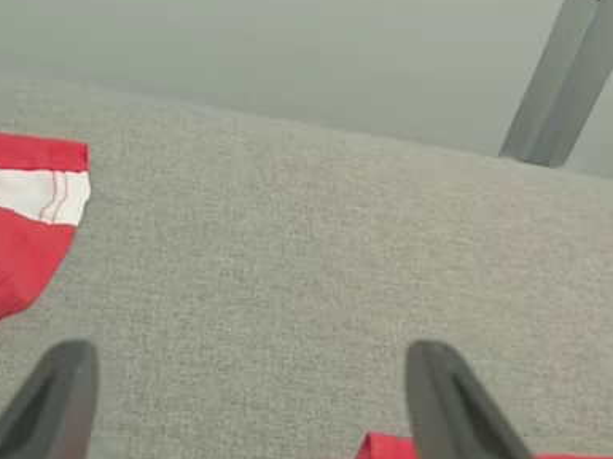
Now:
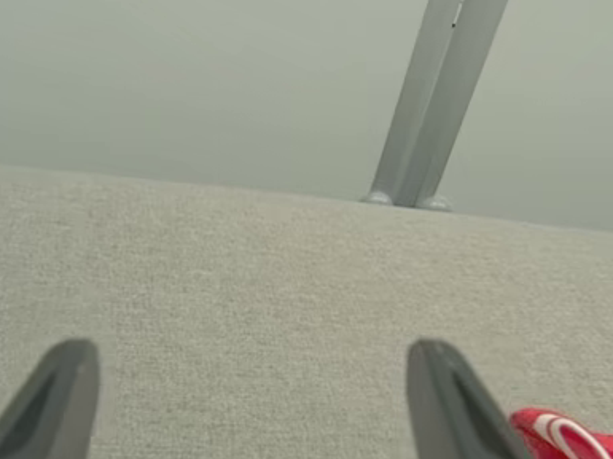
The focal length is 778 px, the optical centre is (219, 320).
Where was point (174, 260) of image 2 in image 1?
[331, 196]
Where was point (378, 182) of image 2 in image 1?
[509, 142]
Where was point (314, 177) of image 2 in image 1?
[442, 138]
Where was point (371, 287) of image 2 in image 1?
[523, 236]
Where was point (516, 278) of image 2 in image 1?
out of view
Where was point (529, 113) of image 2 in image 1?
out of view
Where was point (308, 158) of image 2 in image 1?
[438, 118]
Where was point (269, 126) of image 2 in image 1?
[403, 84]
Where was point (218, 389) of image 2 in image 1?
[381, 314]
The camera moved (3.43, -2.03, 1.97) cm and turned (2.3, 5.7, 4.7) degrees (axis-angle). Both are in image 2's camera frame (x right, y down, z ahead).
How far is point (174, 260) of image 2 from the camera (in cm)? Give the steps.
Same point in image 1: (331, 196)
Lens distortion: small
Without the rotation = (331, 196) rotated by (-2.3, -5.7, -4.7) degrees = (243, 223)
Disparity in x = 243 - 174 = 69 px
Pixels from centre = 243 - 219 = 24 px
Depth = (focal length · move right - pixels from centre · move ahead) / disparity = (778 · 3.43 - 24 · 1.97) / 69 = (2668.54 - 47.28) / 69 = 2621.26 / 69 = 38.0 cm
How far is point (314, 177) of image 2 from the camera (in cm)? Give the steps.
Same point in image 1: (442, 138)
Lens distortion: small
Without the rotation = (442, 138) rotated by (-2.3, -5.7, -4.7) degrees = (345, 160)
Disparity in x = 345 - 314 = 31 px
Pixels from centre = 345 - 219 = 126 px
Depth = (focal length · move right - pixels from centre · move ahead) / disparity = (778 · 3.43 - 126 · 1.97) / 31 = (2668.54 - 248.22) / 31 = 2420.32 / 31 = 78.1 cm
